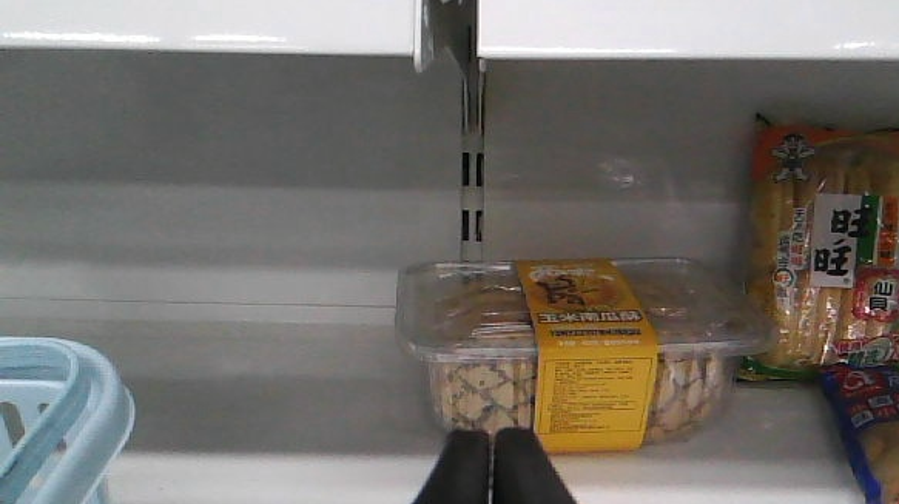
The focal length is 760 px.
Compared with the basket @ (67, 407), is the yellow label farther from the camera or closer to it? Farther.
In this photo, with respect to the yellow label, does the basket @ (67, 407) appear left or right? Left.
